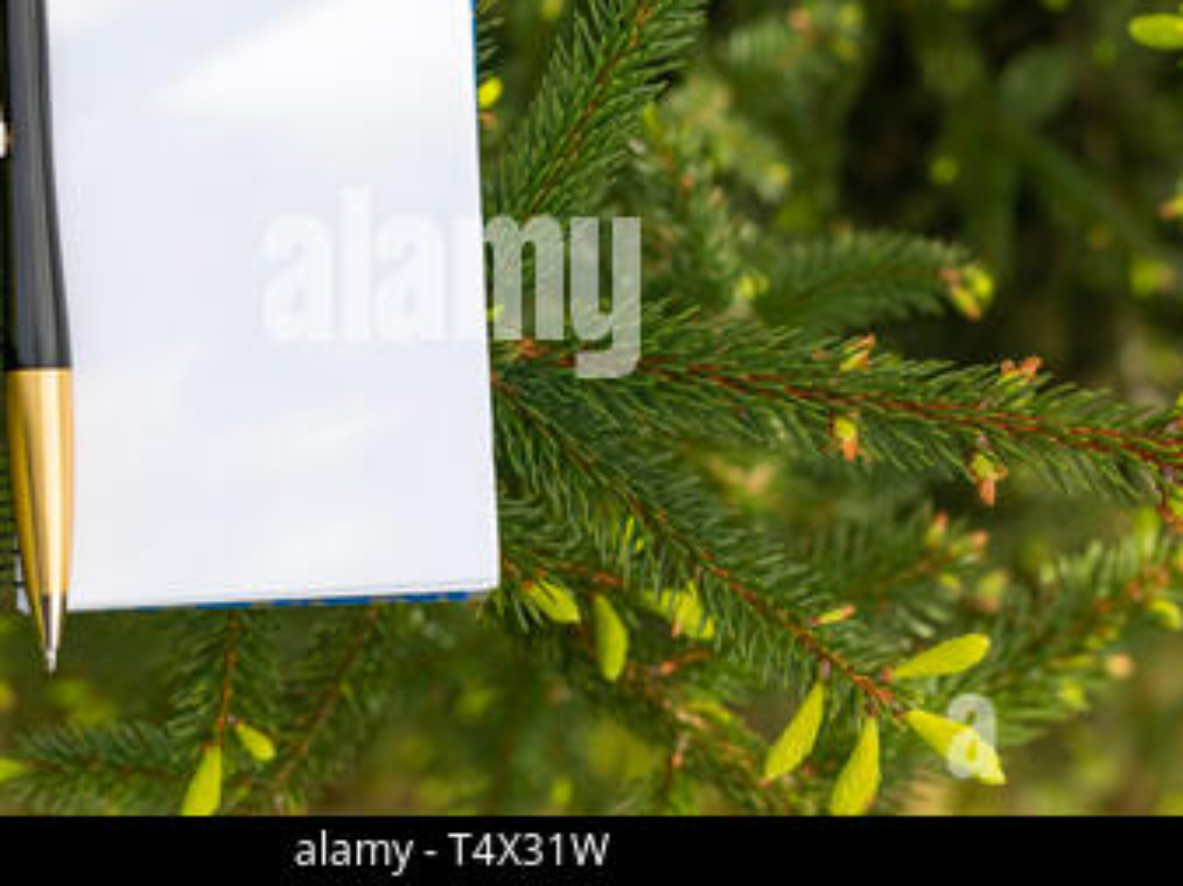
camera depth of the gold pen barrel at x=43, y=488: 22.4 centimeters
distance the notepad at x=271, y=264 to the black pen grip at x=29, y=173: 4.5 centimeters
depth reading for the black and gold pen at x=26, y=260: 22.6 centimeters
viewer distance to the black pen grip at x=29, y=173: 22.9 centimeters
